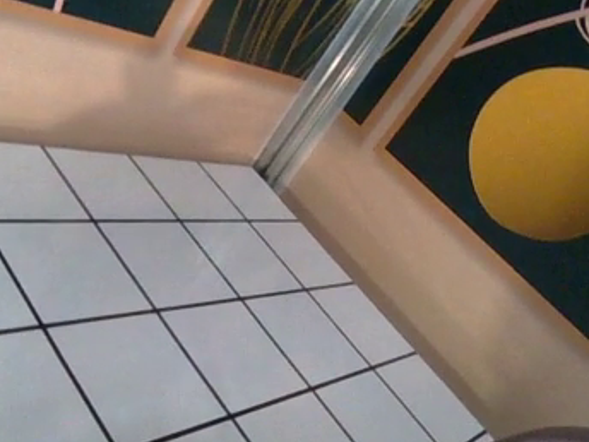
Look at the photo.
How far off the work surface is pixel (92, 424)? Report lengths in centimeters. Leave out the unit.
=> 0.0
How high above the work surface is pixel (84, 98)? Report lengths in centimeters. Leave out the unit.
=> 3.7
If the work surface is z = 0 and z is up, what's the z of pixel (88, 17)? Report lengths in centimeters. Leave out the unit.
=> 11.4
